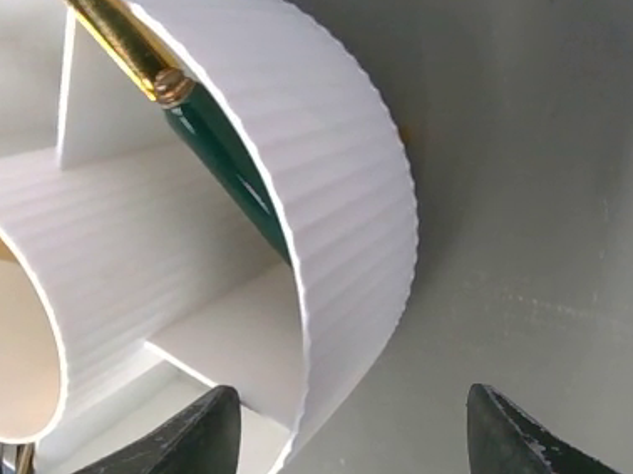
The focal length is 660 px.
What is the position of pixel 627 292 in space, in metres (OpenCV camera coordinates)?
(0.095, 0.017, 0.193)

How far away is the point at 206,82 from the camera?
0.13 m

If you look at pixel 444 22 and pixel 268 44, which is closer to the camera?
pixel 268 44

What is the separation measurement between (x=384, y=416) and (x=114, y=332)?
0.427ft

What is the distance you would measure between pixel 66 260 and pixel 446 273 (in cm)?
12.5

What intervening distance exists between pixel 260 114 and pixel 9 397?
12.8 cm

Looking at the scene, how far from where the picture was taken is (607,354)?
0.659 feet

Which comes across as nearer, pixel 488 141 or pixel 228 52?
pixel 228 52

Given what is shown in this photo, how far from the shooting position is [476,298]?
21.7 cm

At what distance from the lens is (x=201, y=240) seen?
180mm

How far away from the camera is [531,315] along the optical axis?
210 millimetres

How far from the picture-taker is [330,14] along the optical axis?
0.22 metres

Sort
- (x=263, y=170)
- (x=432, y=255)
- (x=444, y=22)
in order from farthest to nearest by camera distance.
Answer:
(x=432, y=255) > (x=444, y=22) > (x=263, y=170)

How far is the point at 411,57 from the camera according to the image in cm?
20.6

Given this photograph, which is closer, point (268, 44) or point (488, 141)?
point (268, 44)

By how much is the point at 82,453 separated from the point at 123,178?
87 millimetres

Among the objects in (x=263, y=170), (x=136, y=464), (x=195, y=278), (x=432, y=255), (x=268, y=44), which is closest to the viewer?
(x=136, y=464)

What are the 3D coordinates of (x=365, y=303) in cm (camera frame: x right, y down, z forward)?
(1.2, 1.7, 16.1)

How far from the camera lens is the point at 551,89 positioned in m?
0.19

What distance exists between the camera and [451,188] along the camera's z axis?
0.694ft

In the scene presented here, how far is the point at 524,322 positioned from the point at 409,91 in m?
0.08

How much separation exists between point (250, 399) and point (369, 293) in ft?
0.13

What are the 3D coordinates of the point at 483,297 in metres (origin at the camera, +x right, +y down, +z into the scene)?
(0.056, 0.020, 0.216)
